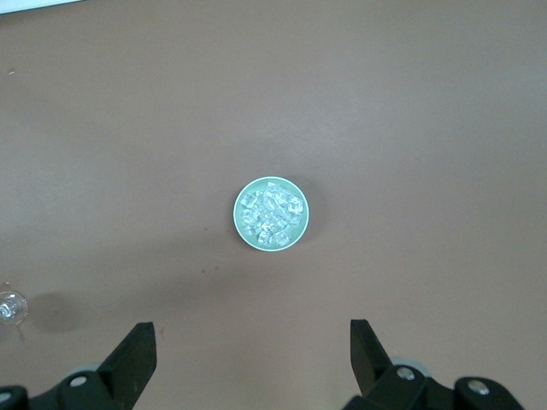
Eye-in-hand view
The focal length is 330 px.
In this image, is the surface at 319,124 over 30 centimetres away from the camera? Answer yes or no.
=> Yes.
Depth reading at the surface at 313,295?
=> Approximately 65.7 centimetres.
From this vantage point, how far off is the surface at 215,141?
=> Approximately 62.5 centimetres.
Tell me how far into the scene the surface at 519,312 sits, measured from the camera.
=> Approximately 66.7 centimetres.
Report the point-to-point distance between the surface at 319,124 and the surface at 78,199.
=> Approximately 48.3 centimetres.
